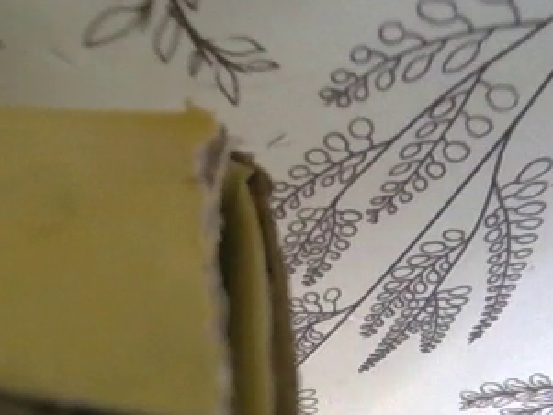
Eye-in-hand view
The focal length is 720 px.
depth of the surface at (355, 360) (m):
0.09
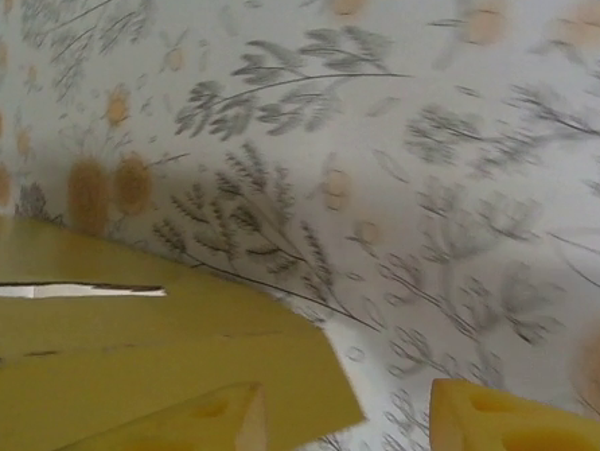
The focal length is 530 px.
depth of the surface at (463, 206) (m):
0.15
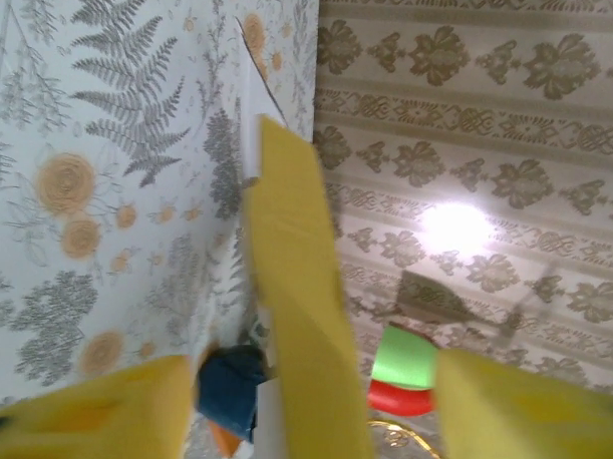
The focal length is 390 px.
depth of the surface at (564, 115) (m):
0.45
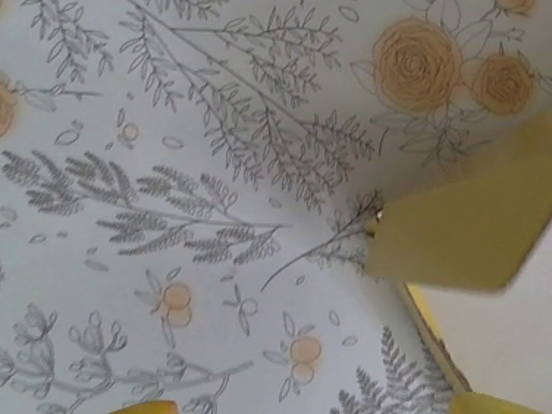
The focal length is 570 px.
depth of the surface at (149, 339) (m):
0.23
